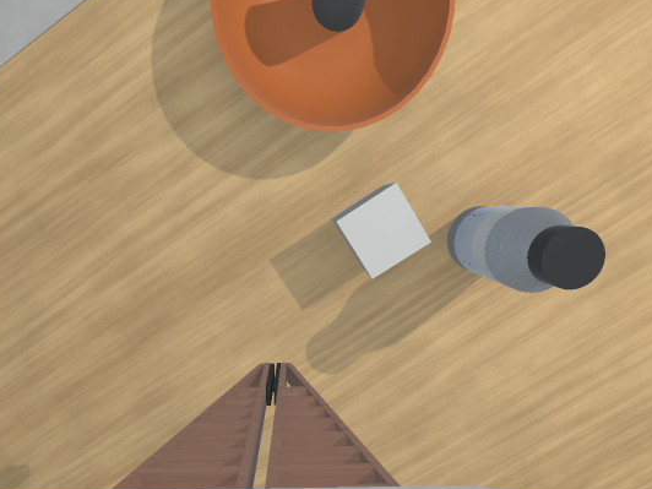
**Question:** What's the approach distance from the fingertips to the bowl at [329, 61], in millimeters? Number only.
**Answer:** 153

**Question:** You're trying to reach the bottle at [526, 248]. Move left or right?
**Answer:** right

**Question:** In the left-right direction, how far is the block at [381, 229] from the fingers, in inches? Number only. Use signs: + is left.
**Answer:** -2.3

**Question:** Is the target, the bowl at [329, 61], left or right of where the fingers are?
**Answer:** right

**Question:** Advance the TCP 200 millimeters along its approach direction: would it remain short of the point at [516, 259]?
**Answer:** no

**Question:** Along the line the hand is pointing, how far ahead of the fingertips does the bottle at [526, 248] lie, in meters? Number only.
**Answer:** 0.066

